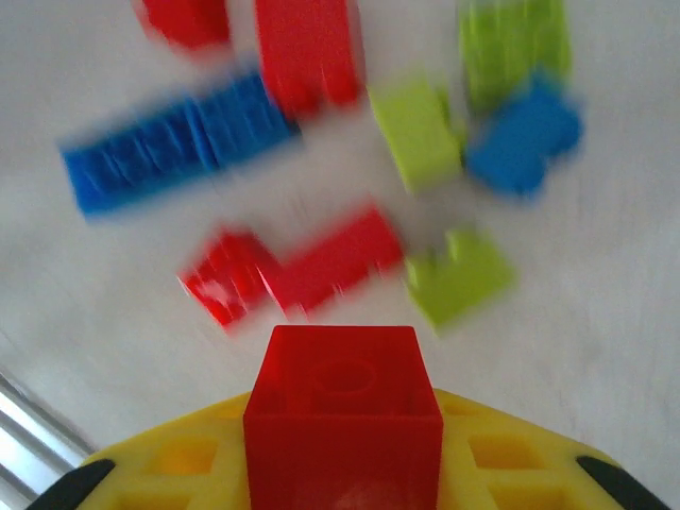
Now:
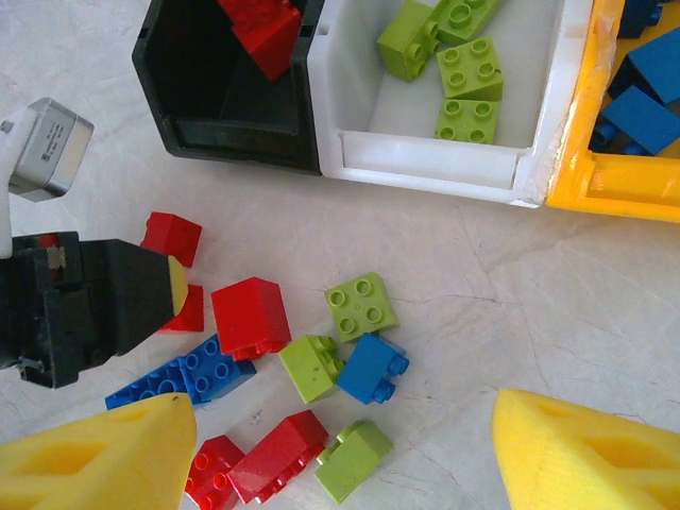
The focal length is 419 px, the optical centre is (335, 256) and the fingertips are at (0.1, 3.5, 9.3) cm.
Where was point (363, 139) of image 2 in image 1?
out of view
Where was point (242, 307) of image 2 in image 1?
[308, 6]
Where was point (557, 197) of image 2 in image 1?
out of view
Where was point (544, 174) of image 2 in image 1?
out of view
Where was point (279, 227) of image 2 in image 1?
out of view
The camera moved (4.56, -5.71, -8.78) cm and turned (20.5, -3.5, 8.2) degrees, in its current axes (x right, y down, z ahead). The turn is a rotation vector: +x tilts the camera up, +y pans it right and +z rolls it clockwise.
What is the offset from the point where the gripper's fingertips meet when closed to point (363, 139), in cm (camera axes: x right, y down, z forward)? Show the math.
In image 1: out of view, so can't triangulate
Depth ≈ 22.4 cm
Right of the camera = (x - centre x) * depth / focal length = (363 - 335) * 22.4 / 419 = 1.5 cm
Down from the camera = (y - centre y) * depth / focal length = (139 - 256) * 22.4 / 419 = -6.3 cm
Offset = (right, down, depth) - fingertips = (1.5, -6.3, 22.4) - (0.1, 3.5, 9.3) = (1.4, -9.8, 13.1) cm
Would closing now pinch that exact spot? no
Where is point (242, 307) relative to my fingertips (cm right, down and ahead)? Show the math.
In image 1: (308, 6)
Lens distortion: small
Without the rotation = (308, 6) rotated by (-20.5, 3.5, -8.2) degrees = (315, 183)
Disparity in y = 183 - 307 = -124 px
Pixels from centre = 183 - 256 = -73 px
Depth = (focal length * move down - pixels from centre * move ahead) / disparity = (419 * (-5.71) - (-73) * (-8.78)) / (-124) = (-2392.49 - 640.94) / (-124) = -3033.43 / (-124) = 24.5 cm
Right of the camera = (x - centre x) * depth / focal length = (242 - 335) * 24.5 / 419 = -5.4 cm
Down from the camera = (y - centre y) * depth / focal length = (307 - 256) * 24.5 / 419 = 3.0 cm
Offset = (right, down, depth) - fingertips = (-5.4, 3.0, 24.5) - (0.1, 3.5, 9.3) = (-5.5, -0.5, 15.2) cm
Would closing now pinch that exact spot? no
